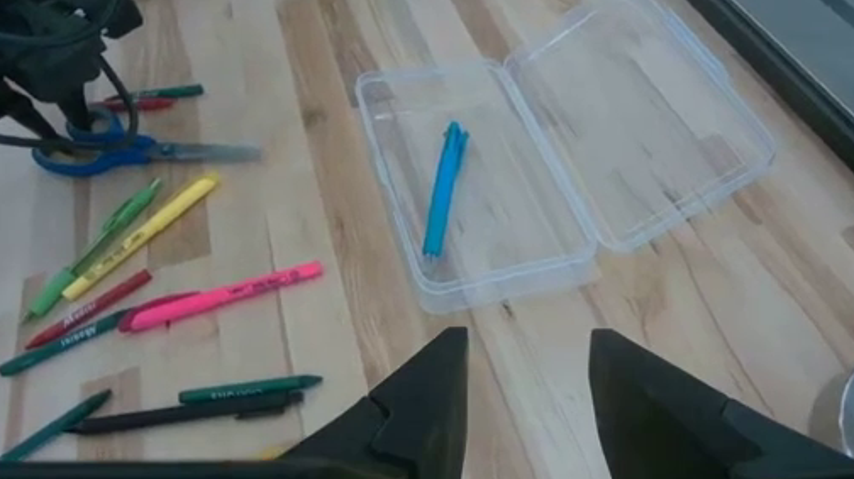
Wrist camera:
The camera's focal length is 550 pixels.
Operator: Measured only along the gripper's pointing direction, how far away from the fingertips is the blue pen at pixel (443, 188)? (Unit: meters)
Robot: 0.316 m
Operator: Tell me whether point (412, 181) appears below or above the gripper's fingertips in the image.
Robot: above
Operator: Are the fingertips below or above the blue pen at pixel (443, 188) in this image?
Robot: below
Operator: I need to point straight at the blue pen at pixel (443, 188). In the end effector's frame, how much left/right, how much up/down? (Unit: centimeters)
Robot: left 3.8 cm, down 4.4 cm
